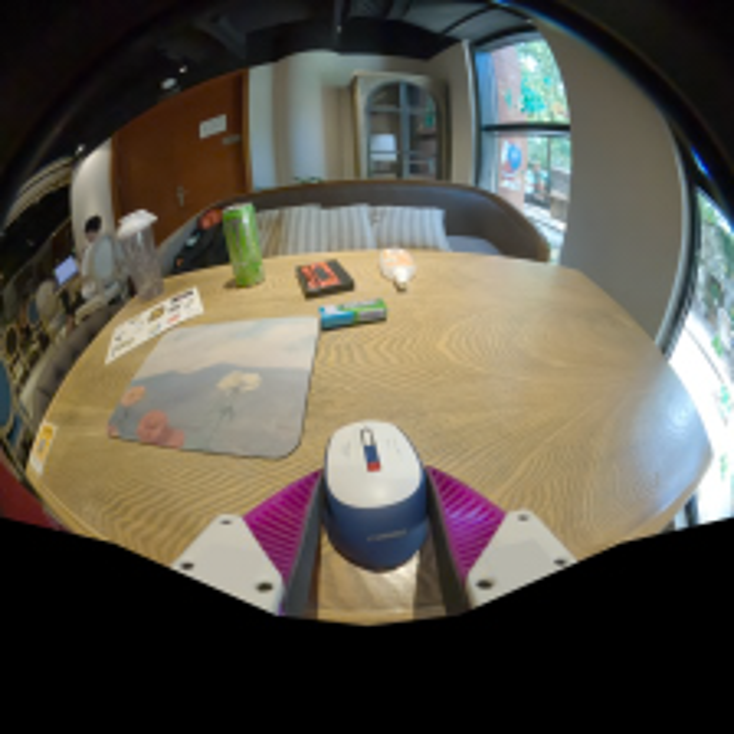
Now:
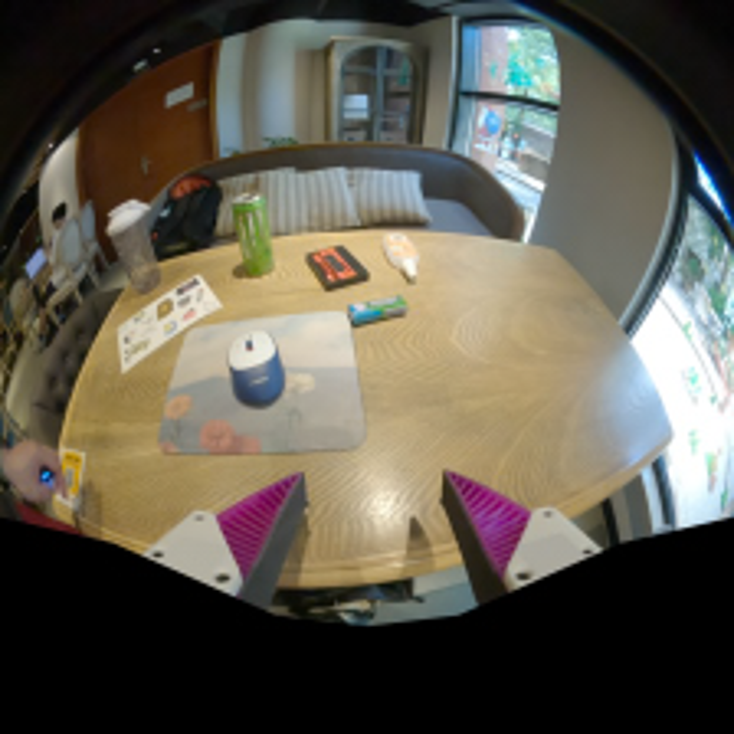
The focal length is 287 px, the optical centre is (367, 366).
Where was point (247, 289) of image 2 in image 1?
[231, 298]
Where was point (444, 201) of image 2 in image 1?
[467, 237]
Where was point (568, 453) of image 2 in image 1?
[594, 489]
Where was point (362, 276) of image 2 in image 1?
[346, 285]
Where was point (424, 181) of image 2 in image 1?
[446, 218]
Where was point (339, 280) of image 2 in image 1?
[319, 287]
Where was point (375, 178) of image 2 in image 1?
[397, 214]
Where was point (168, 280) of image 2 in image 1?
[170, 291]
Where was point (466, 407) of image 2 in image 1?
[445, 423]
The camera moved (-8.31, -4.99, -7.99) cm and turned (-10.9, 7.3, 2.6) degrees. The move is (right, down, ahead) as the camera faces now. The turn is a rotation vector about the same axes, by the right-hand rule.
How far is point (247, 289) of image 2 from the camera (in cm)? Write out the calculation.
In image 1: (231, 298)
Lens distortion: too large to triangulate
Depth by eye ~ 46.7 cm
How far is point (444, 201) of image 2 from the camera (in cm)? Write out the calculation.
In image 1: (467, 237)
Lens distortion: too large to triangulate
Depth by eye ~ 126.4 cm
